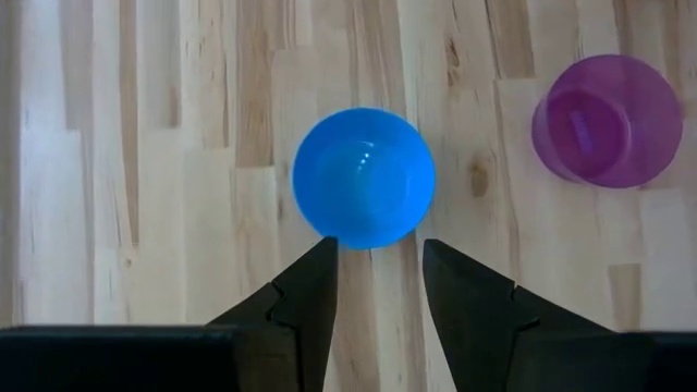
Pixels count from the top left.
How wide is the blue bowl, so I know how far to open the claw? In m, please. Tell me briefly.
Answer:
Maybe 0.119 meters.
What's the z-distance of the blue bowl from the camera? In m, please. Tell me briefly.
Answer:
Roughly 0.341 meters from the viewpoint.
